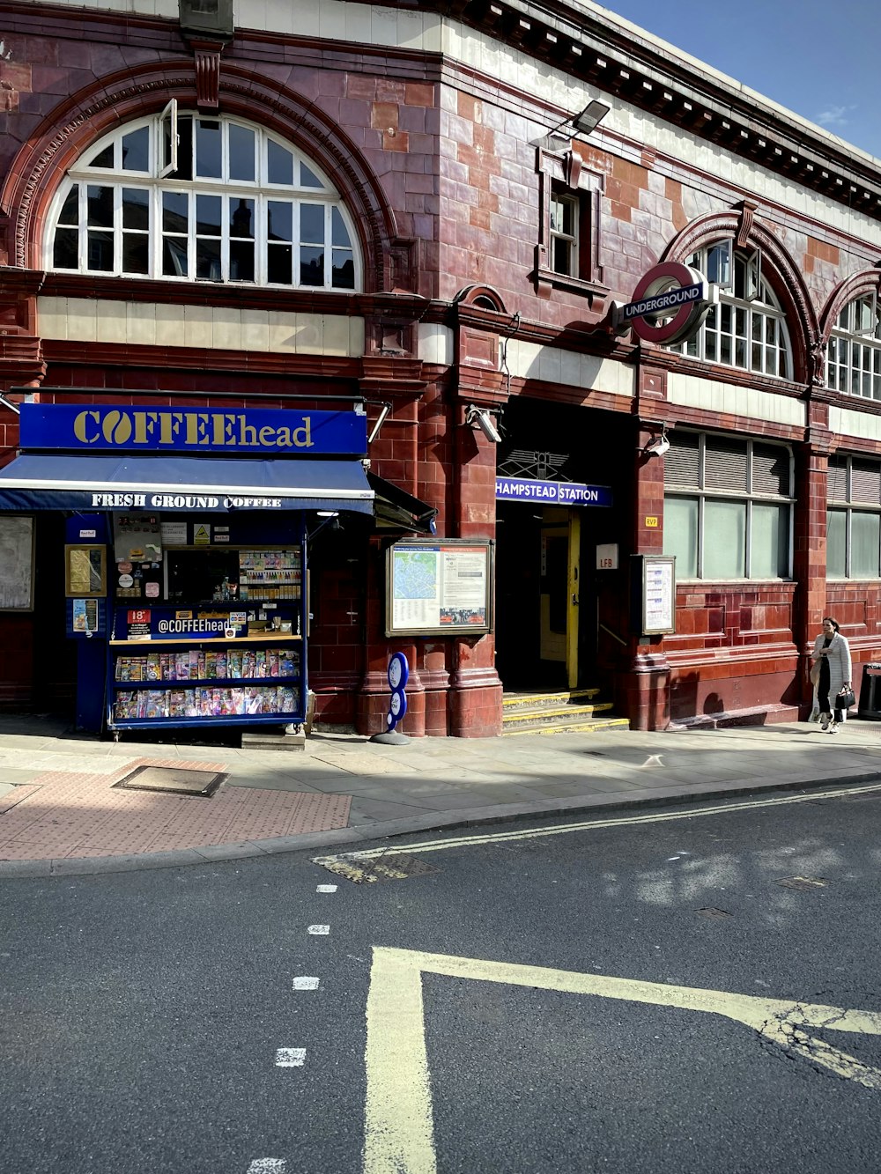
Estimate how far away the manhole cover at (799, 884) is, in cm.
648.4
